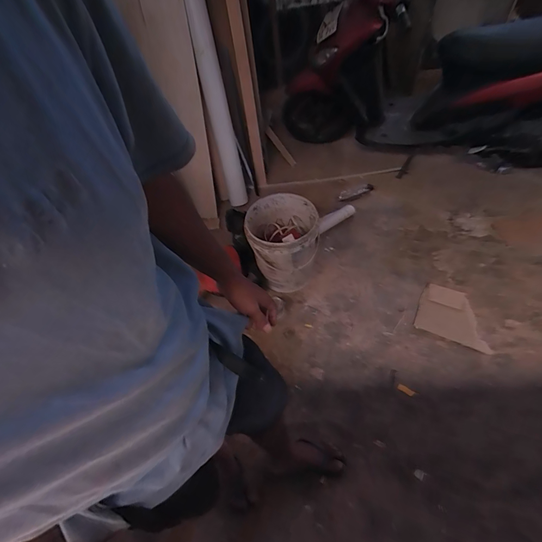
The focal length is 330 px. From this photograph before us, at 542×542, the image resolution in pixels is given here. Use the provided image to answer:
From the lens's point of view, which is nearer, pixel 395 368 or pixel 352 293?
pixel 395 368

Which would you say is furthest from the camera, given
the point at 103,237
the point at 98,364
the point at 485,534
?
the point at 485,534

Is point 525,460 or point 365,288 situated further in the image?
point 365,288

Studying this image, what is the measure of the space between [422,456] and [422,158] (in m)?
1.71

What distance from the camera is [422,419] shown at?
116.4 centimetres

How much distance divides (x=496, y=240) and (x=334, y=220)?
2.582 feet

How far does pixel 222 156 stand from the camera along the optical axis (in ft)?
6.04

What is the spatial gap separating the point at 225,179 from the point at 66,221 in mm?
1760

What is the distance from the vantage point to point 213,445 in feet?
1.66

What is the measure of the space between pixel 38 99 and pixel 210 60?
1.77 meters

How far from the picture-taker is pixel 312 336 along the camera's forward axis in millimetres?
1422

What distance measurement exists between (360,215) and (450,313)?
679mm

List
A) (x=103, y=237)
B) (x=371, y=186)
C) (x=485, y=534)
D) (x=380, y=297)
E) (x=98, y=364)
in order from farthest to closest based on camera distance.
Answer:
1. (x=371, y=186)
2. (x=380, y=297)
3. (x=485, y=534)
4. (x=98, y=364)
5. (x=103, y=237)

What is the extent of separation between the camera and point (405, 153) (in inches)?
85.45

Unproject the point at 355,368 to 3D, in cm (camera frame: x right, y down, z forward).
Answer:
(33.8, 39.1, 132.2)

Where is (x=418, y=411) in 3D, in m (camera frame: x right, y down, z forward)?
(0.530, 0.502, 1.185)

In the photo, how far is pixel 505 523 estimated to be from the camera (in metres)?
1.02

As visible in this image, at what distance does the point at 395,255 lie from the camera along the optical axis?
164.9 centimetres

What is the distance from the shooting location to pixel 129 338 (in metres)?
0.26

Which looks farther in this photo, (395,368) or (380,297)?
(380,297)

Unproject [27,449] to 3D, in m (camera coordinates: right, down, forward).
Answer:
(-0.142, 0.104, 0.193)

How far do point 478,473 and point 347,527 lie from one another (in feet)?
1.46

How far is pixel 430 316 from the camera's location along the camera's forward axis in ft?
4.66
